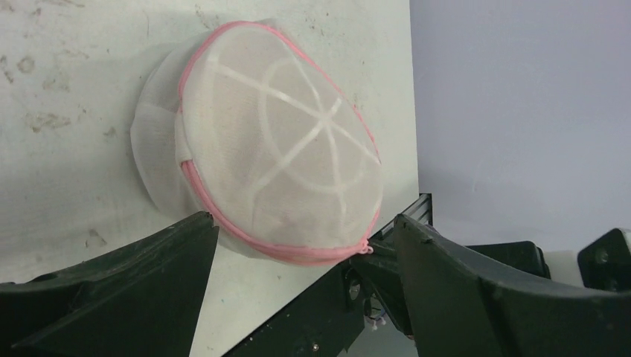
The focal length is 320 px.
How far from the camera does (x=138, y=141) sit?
8.78 inches

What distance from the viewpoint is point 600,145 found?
0.565 m

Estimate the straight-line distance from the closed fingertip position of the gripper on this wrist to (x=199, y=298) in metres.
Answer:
0.054

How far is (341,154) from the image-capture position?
0.668 ft

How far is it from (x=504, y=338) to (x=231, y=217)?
13.1cm

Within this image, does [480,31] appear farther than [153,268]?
Yes

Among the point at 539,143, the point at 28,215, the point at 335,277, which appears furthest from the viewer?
the point at 539,143

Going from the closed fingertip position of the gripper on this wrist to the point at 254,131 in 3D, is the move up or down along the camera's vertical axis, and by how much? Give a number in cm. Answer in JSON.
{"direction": "up", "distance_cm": 4.4}

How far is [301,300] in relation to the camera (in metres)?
0.395

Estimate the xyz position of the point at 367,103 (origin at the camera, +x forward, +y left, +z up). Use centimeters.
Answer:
(51.2, -8.5, 12.7)

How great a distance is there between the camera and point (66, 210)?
7.88 inches

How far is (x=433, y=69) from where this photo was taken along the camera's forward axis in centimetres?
69.0

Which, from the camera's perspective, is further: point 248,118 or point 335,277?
point 335,277

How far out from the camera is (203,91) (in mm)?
160

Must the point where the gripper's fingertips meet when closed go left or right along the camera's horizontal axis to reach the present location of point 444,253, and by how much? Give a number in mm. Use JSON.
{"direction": "right", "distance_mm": 43}

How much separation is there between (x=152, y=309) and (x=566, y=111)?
724mm

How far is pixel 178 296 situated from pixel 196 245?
0.020 meters

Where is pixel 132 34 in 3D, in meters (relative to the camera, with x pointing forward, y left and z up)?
(0.228, 0.129, 0.106)

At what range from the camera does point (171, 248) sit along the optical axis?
0.104 metres

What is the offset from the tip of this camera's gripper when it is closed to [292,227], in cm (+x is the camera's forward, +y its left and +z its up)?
(3.1, 0.7, -0.9)

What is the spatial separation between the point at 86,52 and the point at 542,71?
0.694m

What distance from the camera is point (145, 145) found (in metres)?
0.219

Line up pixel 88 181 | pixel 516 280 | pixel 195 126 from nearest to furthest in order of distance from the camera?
pixel 516 280, pixel 195 126, pixel 88 181

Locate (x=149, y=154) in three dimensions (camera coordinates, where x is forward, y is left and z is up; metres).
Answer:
(0.220, 0.113, 0.019)

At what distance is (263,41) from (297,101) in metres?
0.041

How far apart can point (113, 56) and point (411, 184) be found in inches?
23.13

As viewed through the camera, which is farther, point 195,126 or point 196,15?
point 196,15
